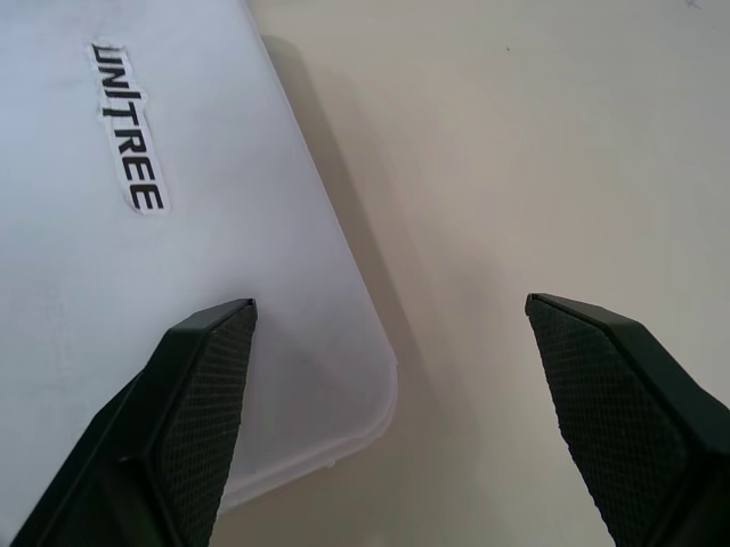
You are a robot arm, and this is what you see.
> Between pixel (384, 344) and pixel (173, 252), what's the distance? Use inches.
2.2 in.
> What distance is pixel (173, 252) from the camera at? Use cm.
10.4 cm.
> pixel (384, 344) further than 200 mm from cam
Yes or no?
No.
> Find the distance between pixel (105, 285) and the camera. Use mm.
97 mm.
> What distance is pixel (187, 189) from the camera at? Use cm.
11.2 cm.
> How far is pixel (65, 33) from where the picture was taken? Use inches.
4.9 in.
